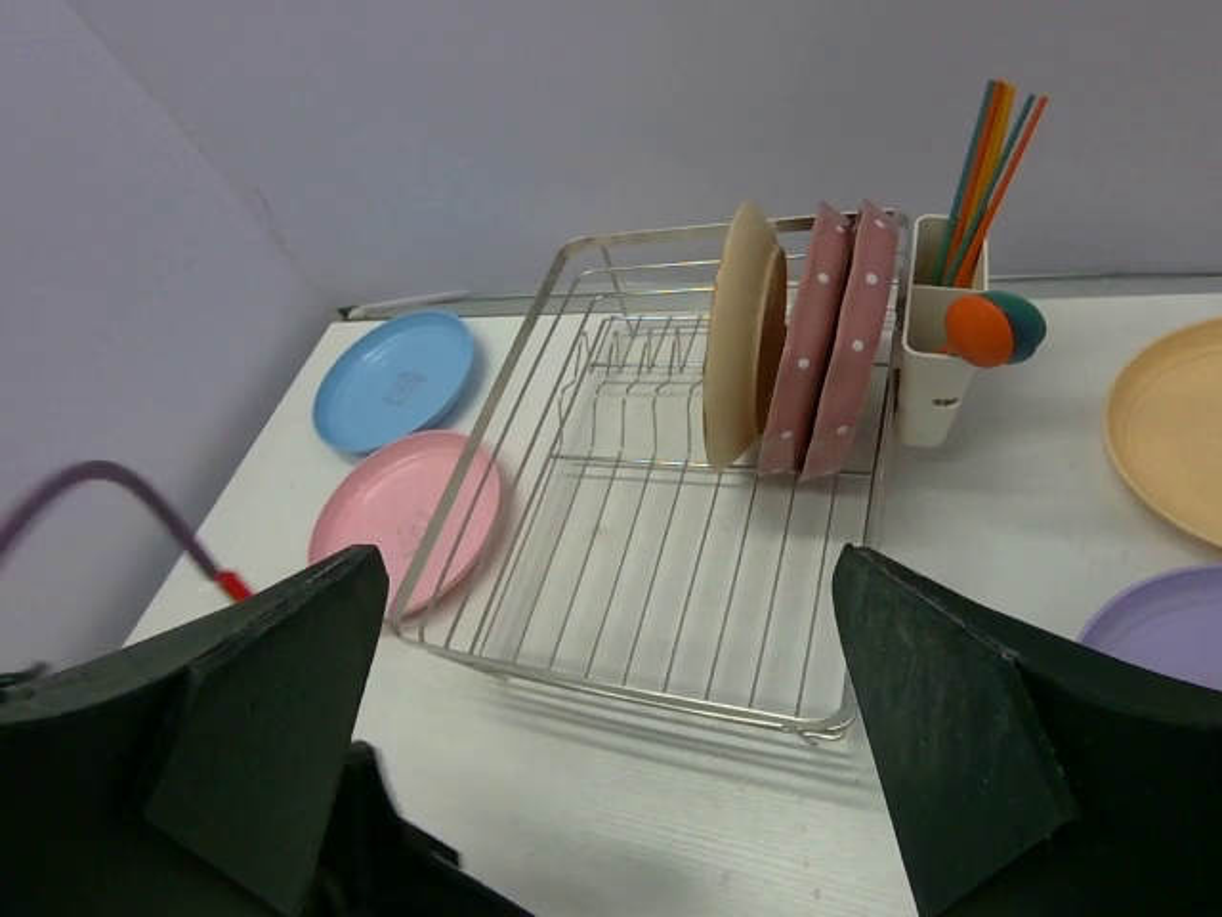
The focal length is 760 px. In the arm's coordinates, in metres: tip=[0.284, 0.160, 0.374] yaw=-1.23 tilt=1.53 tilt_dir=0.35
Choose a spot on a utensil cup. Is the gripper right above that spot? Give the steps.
Utensil cup: pixel (930, 383)
Going straight down, the gripper lands at: (835, 878)
Offset right in the image ≈ 0.115 m
Offset up in the image ≈ 0.244 m
Image right, in the arm's axes = (cos(yaw), sin(yaw)) = (cos(-1.23), sin(-1.23)) = (0.334, -0.942)
Image up, in the arm's axes = (-sin(yaw), cos(yaw)) = (0.942, 0.334)
Move = offset right × image right + offset up × image up = 0.115 × (0.334, -0.942) + 0.244 × (0.942, 0.334) = (0.268, -0.027) m
New position = tip + move = (0.284, 0.160) + (0.268, -0.027) = (0.552, 0.133) m
Distance to move = √(0.268² + (-0.027)²) = 0.269 m
Lined up (within 0.02 m)? 0.269 ≥ 0.02, so no
